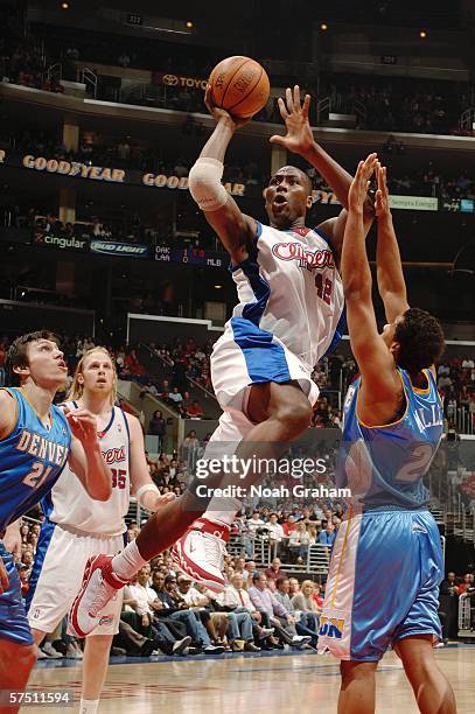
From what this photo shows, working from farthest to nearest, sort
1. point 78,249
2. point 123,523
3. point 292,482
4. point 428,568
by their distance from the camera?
1. point 78,249
2. point 292,482
3. point 123,523
4. point 428,568

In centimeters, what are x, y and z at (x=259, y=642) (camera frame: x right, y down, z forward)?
(32, 413, 1419)

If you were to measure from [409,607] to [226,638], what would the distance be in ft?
32.6

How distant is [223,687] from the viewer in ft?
31.3

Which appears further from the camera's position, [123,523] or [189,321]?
[189,321]

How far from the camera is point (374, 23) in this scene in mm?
37250

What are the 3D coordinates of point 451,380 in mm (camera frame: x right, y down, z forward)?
(6529, 731, 29984)

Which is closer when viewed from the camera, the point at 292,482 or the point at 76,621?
the point at 76,621

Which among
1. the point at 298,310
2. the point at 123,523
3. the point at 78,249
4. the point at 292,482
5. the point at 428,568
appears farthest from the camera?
the point at 78,249

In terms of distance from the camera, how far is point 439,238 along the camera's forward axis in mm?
36156

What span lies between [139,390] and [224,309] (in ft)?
31.2

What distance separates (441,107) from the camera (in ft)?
116

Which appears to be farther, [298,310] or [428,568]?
[298,310]

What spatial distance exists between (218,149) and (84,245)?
83.2 ft

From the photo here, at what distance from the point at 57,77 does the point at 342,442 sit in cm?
2944

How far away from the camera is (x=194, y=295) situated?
34906 millimetres

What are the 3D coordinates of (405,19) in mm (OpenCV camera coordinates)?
(6367, -12799, 37156)

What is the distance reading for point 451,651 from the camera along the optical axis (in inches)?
611

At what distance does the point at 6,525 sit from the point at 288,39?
3329 cm

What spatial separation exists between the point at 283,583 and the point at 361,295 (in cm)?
1116

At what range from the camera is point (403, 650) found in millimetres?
4309

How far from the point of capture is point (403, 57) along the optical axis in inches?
1467

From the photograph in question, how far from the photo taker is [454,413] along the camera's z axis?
27.3 metres
